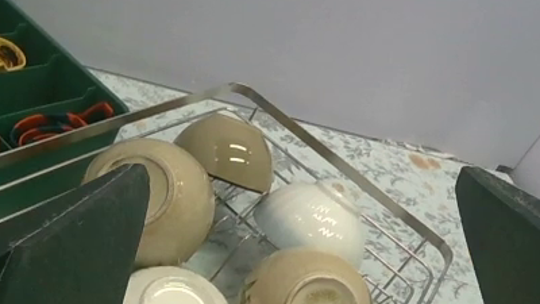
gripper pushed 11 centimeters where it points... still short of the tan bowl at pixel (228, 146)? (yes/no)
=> Yes
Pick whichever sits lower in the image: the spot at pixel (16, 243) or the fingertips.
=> In the image, the spot at pixel (16, 243) appears lower than the fingertips.
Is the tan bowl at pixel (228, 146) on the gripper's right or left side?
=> Left, judging by the image.
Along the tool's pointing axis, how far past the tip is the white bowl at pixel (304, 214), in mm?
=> About 156 millimeters, forward only.
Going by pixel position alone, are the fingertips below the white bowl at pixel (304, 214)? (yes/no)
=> No.
